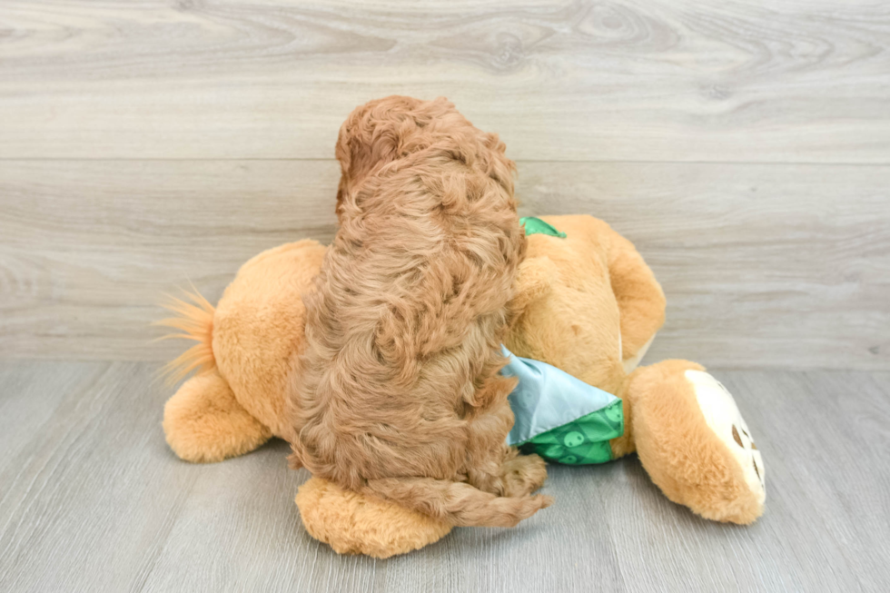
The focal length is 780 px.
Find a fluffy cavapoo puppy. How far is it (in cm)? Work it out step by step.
Location: (416, 321)
Edge pixels: (412, 100), (420, 510)
Size in the image = √((420 − 412)² + (510 − 100)²) = 410 px
Actual size ≈ 25.7 cm
Distance = focal length × actual size / size in the image = 780 × 25.7 / 410 = 48.9 cm
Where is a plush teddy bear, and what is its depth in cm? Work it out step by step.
Location: (551, 329)
Edge pixels: (170, 365), (733, 401)
Size in the image = √((733 − 170)² + (401 − 365)²) = 564 px
Actual size ≈ 40.9 cm
Distance = focal length × actual size / size in the image = 780 × 40.9 / 564 = 56.6 cm
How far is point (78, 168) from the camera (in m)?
0.671
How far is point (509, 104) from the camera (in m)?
0.633
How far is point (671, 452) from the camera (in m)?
0.528
